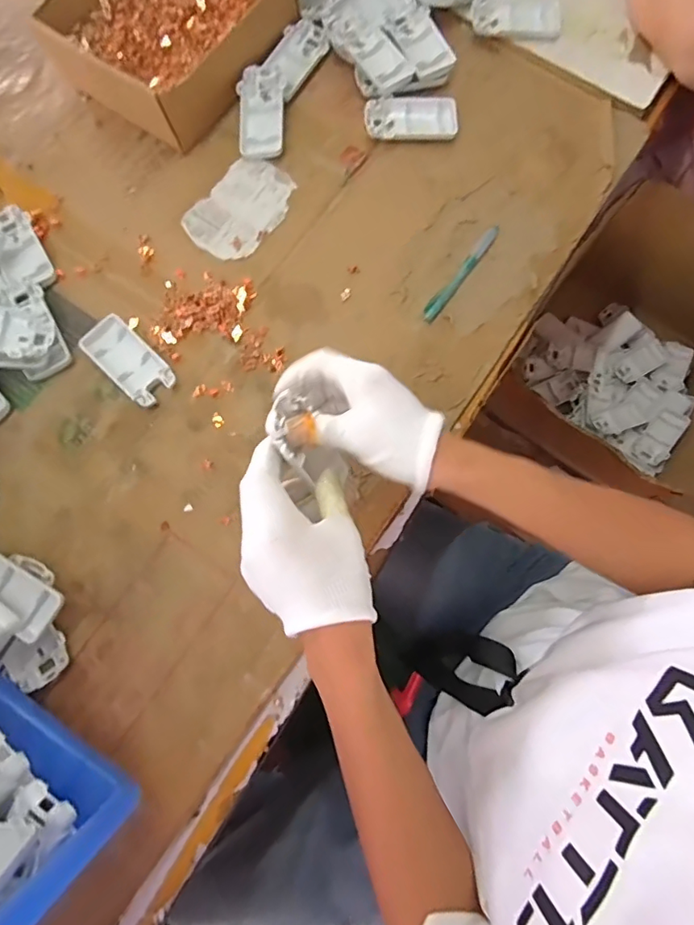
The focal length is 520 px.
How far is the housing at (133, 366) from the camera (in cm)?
49.5
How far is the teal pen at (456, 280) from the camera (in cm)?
51.9
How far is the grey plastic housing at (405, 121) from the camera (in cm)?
54.8
